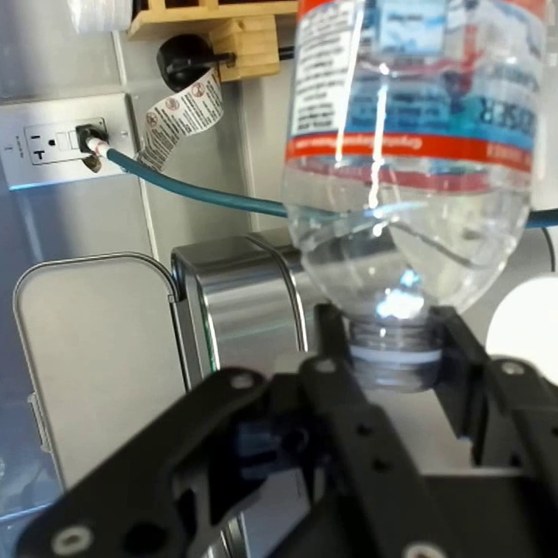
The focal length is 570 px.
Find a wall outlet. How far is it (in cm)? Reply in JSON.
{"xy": [43, 157], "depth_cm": 48.2}
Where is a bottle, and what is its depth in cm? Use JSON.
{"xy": [418, 74], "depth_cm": 12.9}
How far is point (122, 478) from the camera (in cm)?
9.1
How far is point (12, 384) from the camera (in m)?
0.53
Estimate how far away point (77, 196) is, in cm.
50.6
